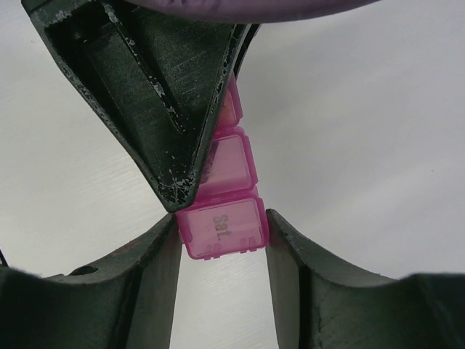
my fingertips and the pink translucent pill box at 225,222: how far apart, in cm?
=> 2.4
